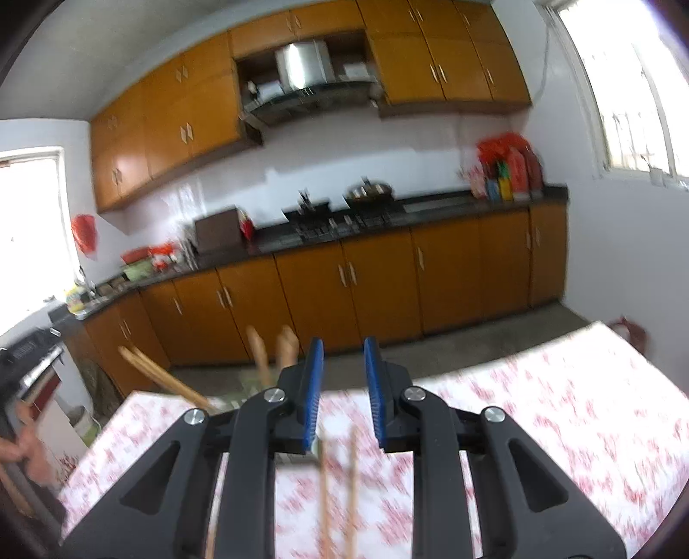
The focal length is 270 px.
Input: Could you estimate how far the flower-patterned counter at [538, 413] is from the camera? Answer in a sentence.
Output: The depth at the flower-patterned counter at [538, 413] is 29cm.
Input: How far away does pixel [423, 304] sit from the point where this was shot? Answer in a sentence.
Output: Seen from the camera, pixel [423, 304] lies at a depth of 150cm.
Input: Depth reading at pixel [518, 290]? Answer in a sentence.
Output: In camera coordinates, pixel [518, 290] has a depth of 145cm.
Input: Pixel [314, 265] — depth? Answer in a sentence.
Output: The range from the camera to pixel [314, 265] is 143cm.
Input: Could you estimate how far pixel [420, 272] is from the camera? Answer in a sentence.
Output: The estimated depth of pixel [420, 272] from the camera is 143cm.
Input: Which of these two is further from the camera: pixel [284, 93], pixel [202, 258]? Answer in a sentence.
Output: Between pixel [202, 258] and pixel [284, 93], the one that lies farther from the camera is pixel [202, 258].
